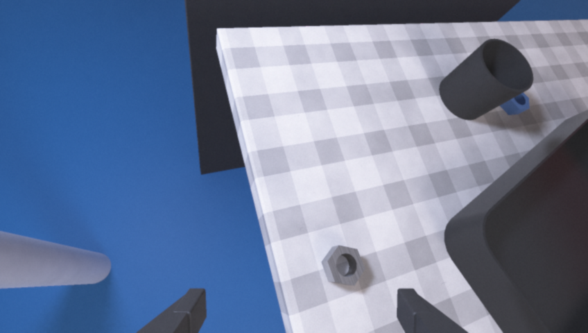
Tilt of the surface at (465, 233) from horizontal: 90 deg
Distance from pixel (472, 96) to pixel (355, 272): 8.1 in
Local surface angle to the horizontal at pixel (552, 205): 0 deg
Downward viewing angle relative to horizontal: 65 deg
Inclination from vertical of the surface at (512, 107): 1 deg
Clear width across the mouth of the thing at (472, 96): 2.1 in
